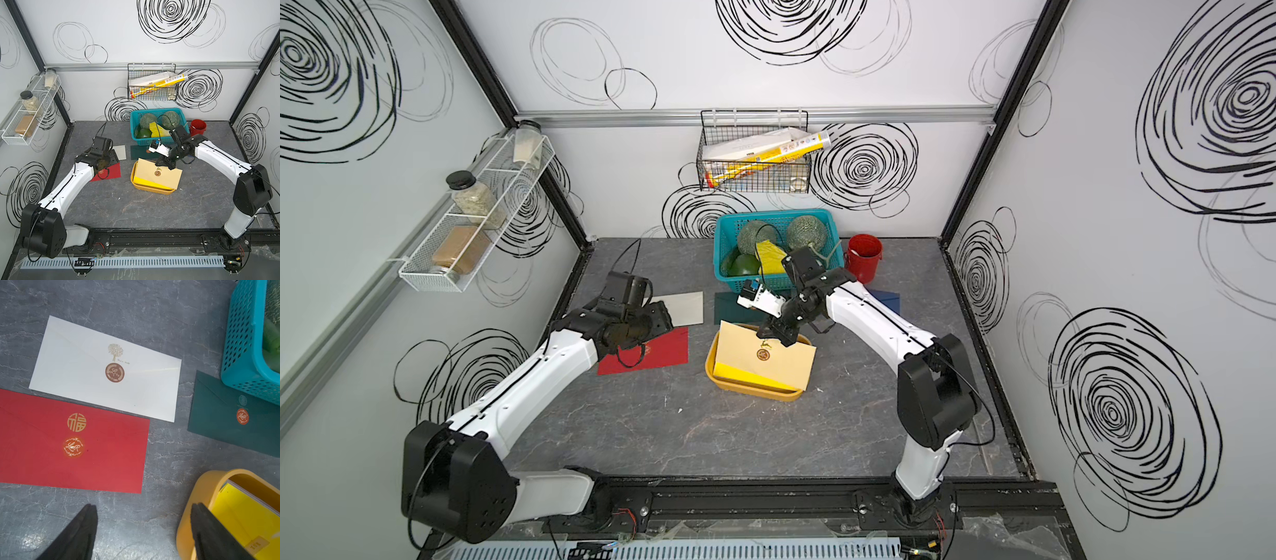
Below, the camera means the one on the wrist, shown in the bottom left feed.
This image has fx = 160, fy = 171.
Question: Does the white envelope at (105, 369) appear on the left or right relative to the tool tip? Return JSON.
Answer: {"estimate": "left"}

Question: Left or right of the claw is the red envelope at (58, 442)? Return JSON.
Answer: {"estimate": "left"}

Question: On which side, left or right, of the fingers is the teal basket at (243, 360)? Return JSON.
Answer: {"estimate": "right"}

